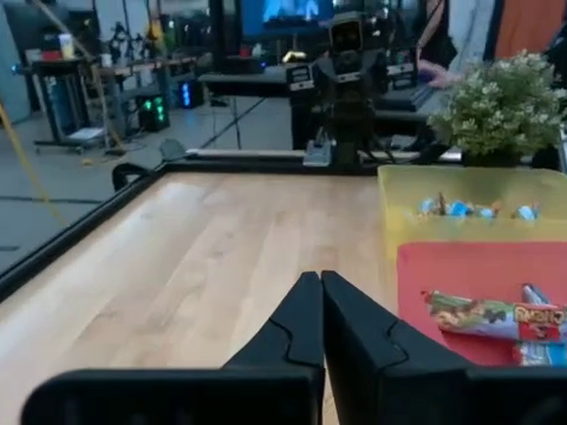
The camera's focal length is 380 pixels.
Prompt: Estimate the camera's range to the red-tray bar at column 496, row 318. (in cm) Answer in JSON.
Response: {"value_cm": 30.4}

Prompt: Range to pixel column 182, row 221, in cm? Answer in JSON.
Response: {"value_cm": 58.9}

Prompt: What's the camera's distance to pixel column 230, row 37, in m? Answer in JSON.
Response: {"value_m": 1.297}

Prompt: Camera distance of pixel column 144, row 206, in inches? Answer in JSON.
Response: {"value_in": 25.5}

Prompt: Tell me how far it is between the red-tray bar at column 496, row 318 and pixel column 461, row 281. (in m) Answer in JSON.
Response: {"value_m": 0.077}

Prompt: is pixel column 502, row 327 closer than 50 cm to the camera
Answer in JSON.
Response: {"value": true}

